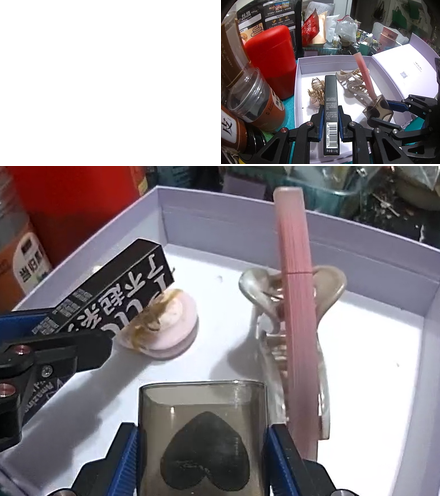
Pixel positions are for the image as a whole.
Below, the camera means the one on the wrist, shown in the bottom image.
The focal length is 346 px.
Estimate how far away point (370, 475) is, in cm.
14.9
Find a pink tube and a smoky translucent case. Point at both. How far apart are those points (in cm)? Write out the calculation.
Pink tube: pixel (295, 306), depth: about 14.4 cm
Smoky translucent case: pixel (203, 446), depth: about 10.1 cm
Gap across the image: about 6.1 cm
Depth gap = 14.4 - 10.1 = 4.3 cm
Total distance = sqrt(gap across the image^2 + depth gap^2) = sqrt(6.1^2 + 4.3^2) = 7.5 cm
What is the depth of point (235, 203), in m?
0.23
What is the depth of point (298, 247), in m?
0.14
